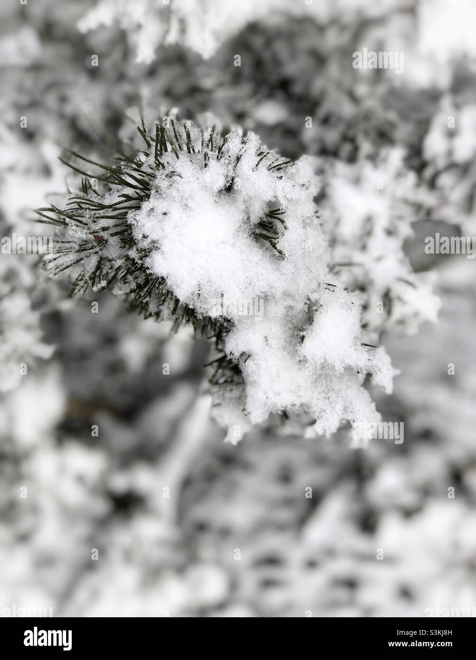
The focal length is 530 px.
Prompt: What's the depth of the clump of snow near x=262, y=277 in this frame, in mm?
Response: 231 mm

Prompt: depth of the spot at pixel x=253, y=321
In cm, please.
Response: 24.0 cm

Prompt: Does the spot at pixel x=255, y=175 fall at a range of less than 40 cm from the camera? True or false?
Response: true

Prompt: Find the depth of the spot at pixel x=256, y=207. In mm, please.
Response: 226 mm

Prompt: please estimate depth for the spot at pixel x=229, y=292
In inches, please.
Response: 9.0 in

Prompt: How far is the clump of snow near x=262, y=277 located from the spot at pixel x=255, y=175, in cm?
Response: 4.2 cm

